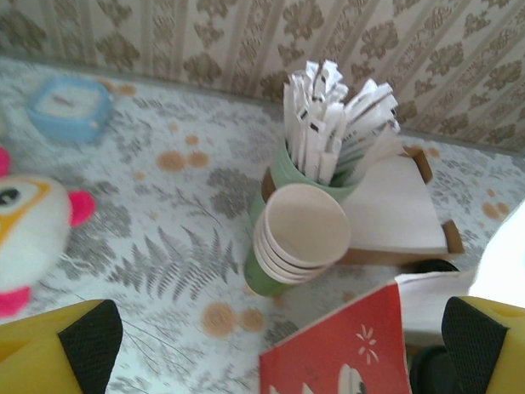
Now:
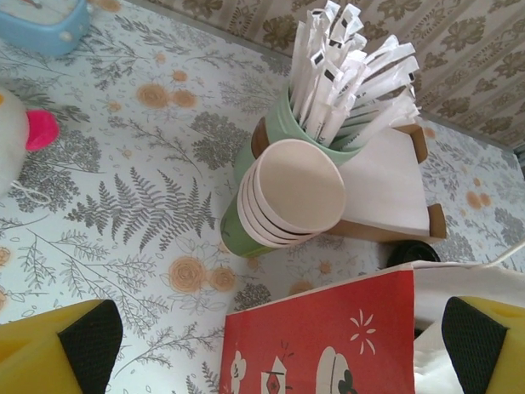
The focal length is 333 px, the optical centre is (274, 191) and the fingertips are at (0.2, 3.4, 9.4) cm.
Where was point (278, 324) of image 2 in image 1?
[301, 353]
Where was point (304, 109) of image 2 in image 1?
[300, 157]
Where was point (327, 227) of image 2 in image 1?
[337, 258]
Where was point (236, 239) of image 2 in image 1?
[258, 281]
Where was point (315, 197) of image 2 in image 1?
[323, 232]
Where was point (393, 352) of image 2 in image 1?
[391, 357]
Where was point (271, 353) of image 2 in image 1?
[299, 381]
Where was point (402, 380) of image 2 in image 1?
[400, 381]
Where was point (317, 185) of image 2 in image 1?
[323, 220]
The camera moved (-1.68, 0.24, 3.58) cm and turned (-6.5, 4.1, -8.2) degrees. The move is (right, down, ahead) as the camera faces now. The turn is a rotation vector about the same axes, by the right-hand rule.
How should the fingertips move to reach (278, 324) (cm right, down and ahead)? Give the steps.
In image 1: (301, 353)
Lens distortion: small
Without the rotation = (301, 353) rotated by (6.5, -4.1, 8.2) degrees = (257, 309)
Shift in x = 257 - 278 = -21 px
Pixels from centre = 257 - 274 = -17 px
Depth = (focal length * move right - pixels from centre * move ahead) / shift = (333 * (-1.68) - (-17) * 3.58) / (-21) = (-559.44 - (-60.86)) / (-21) = -498.58 / (-21) = 23.7 cm
Right of the camera = (x - centre x) * depth / focal length = (278 - 274) * 23.7 / 333 = 0.3 cm
Down from the camera = (y - centre y) * depth / focal length = (324 - 191) * 23.7 / 333 = 9.5 cm
From the fingertips = (right, down, depth) - fingertips = (0.3, 9.5, 23.7) - (0.2, 3.4, 9.4) = (0.1, 6.1, 14.3) cm
Between the fingers? no
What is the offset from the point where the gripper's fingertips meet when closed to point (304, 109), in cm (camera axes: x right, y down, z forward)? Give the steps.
In image 1: (300, 157)
Lens distortion: small
Without the rotation = (300, 157) rotated by (6.5, -4.1, 8.2) degrees = (284, 121)
Shift in x = 284 - 304 = -20 px
Pixels from centre = 284 - 274 = 10 px
Depth = (focal length * move right - pixels from centre * move ahead) / shift = (333 * (-1.68) - 10 * 3.58) / (-20) = (-559.44 - 35.8) / (-20) = -595.24 / (-20) = 29.8 cm
Right of the camera = (x - centre x) * depth / focal length = (304 - 274) * 29.8 / 333 = 2.7 cm
Down from the camera = (y - centre y) * depth / focal length = (109 - 191) * 29.8 / 333 = -7.3 cm
From the fingertips = (right, down, depth) - fingertips = (2.7, -7.3, 29.8) - (0.2, 3.4, 9.4) = (2.5, -10.7, 20.4) cm
Between the fingers? no
